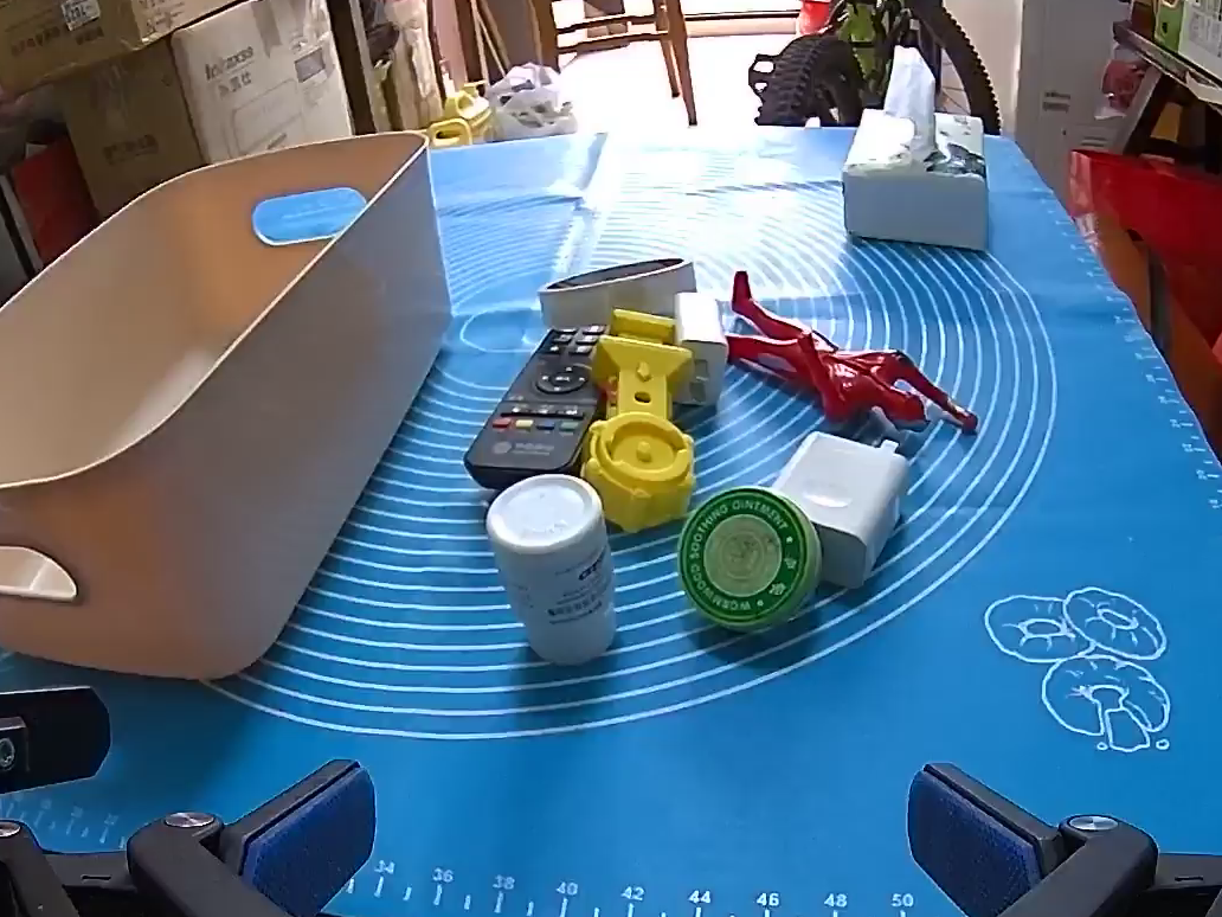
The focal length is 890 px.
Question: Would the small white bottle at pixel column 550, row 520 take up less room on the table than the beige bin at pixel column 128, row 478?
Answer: yes

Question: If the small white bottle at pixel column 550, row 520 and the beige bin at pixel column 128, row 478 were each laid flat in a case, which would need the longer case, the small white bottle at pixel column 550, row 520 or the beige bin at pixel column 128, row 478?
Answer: the beige bin

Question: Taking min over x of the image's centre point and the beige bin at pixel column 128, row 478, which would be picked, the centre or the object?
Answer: the object

